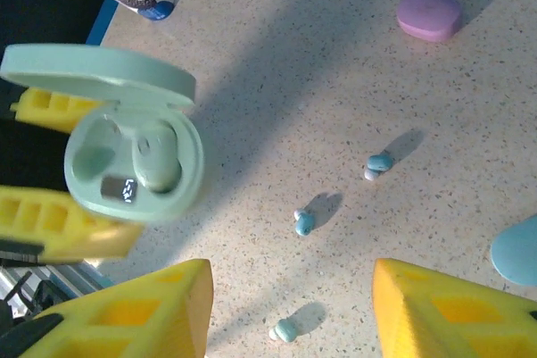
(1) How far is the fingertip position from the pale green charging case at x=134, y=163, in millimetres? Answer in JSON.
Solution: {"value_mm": 62}
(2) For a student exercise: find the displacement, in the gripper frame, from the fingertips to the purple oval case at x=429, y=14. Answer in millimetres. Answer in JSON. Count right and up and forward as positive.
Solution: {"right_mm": 128, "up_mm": 40, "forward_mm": 272}
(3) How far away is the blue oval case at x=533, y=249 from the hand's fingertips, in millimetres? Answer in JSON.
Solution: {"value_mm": 221}
